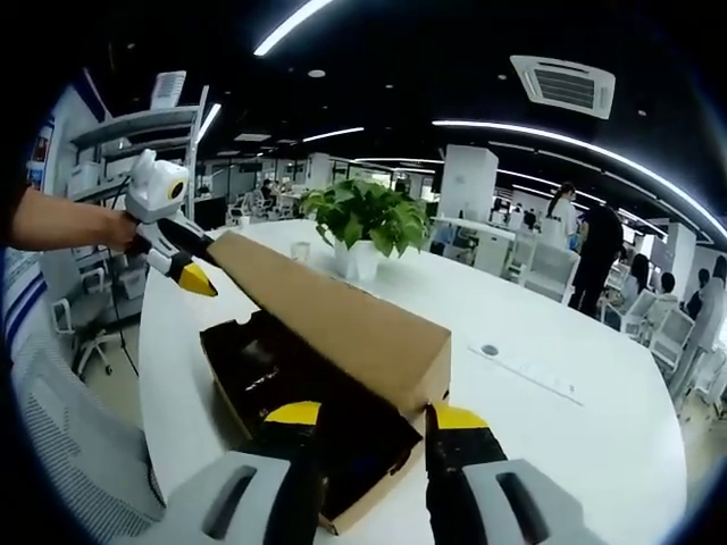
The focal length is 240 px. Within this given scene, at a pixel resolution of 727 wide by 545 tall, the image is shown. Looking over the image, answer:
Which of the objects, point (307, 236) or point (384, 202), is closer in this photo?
point (384, 202)

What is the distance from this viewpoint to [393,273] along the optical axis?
0.836 meters

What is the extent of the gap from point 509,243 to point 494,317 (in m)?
2.604

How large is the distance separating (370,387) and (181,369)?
0.394 metres

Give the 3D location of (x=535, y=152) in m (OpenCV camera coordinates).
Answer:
(3.557, -3.080, 3.749)

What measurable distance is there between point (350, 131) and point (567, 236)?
5008 mm

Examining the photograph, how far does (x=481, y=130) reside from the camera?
3762 mm

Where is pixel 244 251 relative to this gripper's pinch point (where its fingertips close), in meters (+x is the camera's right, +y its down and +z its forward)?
(-0.138, -0.095, 0.080)

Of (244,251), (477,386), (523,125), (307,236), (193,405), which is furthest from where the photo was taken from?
(523,125)

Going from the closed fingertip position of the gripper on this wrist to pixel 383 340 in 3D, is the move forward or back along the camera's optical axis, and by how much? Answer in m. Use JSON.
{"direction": "back", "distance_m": 0.023}

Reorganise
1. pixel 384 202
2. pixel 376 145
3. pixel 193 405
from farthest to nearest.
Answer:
pixel 376 145 → pixel 384 202 → pixel 193 405

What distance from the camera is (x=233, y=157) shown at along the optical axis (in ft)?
16.603

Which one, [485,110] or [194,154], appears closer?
[194,154]

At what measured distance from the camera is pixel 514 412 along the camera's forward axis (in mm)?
303

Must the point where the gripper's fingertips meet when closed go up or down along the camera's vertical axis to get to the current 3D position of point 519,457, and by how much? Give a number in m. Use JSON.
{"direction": "down", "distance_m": 0.170}

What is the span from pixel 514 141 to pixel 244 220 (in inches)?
207.70

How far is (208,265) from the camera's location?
0.722 metres

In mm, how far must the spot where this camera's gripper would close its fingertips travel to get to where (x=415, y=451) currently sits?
108

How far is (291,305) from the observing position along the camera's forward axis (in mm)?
136

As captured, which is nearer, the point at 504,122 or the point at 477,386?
the point at 477,386

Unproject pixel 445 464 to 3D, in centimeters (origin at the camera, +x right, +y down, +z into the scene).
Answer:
(2.3, 5.6, 6.1)

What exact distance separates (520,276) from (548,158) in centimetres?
427.7

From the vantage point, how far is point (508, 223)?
476.3 centimetres

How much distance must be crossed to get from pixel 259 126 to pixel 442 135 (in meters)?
4.324

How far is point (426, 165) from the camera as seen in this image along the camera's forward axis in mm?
5397

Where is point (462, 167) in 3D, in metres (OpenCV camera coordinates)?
(2.050, -2.891, 4.769)

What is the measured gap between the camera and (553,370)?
1.300ft
